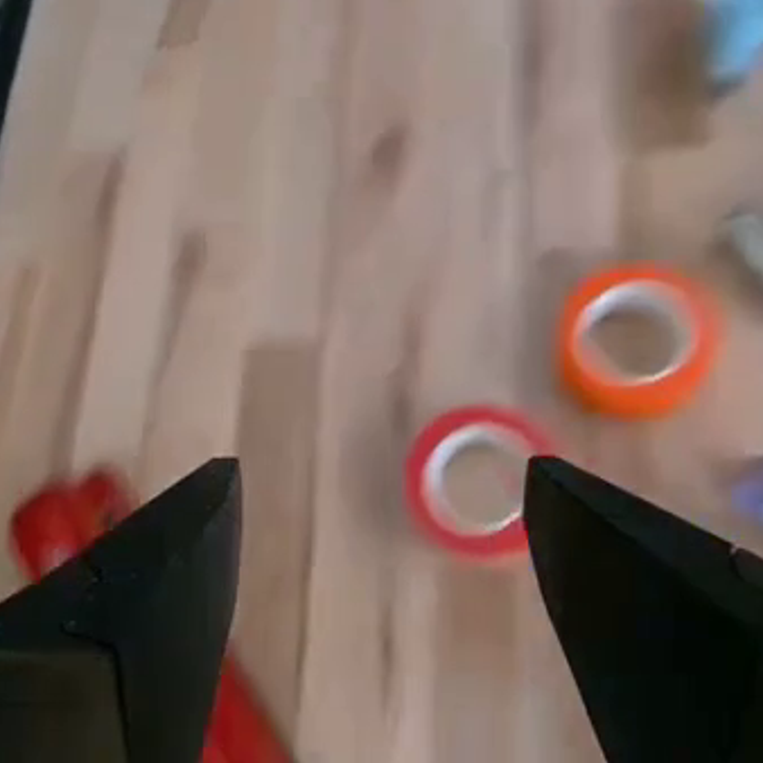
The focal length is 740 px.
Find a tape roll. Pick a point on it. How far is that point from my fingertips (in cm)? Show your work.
Where the fingertips would meet: pixel (397, 488), depth ≈ 10.9 cm
Tape roll: pixel (644, 290), depth ≈ 30.2 cm
Forward = object depth - fingertip depth = 30.2 - 10.9 = 19.3 cm
Right of the fingertips ≈ 12.1 cm
Down from the fingertips ≈ -4.9 cm
Distance = sqrt(forward^2 + right^2 + down^2) = sqrt(19.3^2 + 12.1^2 + (-4.9)^2) = 23.3 cm
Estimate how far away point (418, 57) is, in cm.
39.9
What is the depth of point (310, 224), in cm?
38.4
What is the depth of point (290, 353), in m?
0.36
